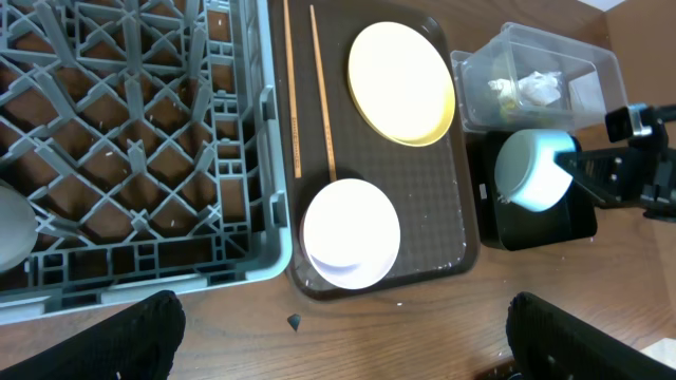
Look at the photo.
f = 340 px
The small white cup located at (x=533, y=181) measures 9.1 centimeters across.
Checking the dark brown serving tray against the small white cup located at (x=533, y=181), the farther from the camera turns out to be the dark brown serving tray.
Straight-line distance, the small white cup located at (x=533, y=181) to the chopstick located at (x=315, y=37): 33.5 centimeters.
